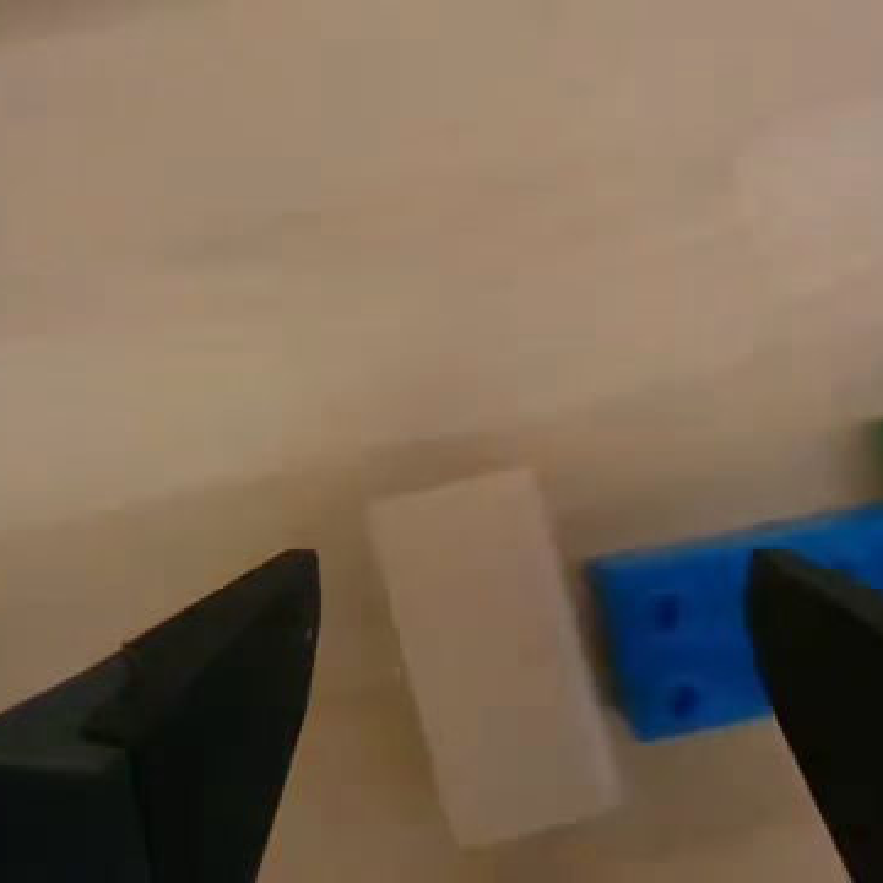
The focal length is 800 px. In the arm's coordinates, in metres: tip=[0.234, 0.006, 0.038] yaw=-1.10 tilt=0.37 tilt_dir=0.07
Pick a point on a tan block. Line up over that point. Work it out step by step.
Tan block: at (531, 589)
Where the gripper would land: (480, 557)
Error right in the image ≈ 0.009 m
Error up in the image ≈ -0.006 m
Image right, in the arm's axes = (cos(yaw), sin(yaw)) = (cos(-1.10), sin(-1.10)) = (0.454, -0.891)
Image up, in the arm's axes = (-sin(yaw), cos(yaw)) = (0.891, 0.454)
Move = error right × image right + error up × image up = 0.009 × (0.454, -0.891) + (-0.006) × (0.891, 0.454) = (-0.001, -0.011) m
Target = tip + move = (0.234, 0.006) + (-0.001, -0.011) = (0.233, -0.005) m
Length of the move = √((-0.001)² + (-0.011)²) = 0.011 m
Already lined up (within 0.02 m)? 0.011 < 0.02, so yes
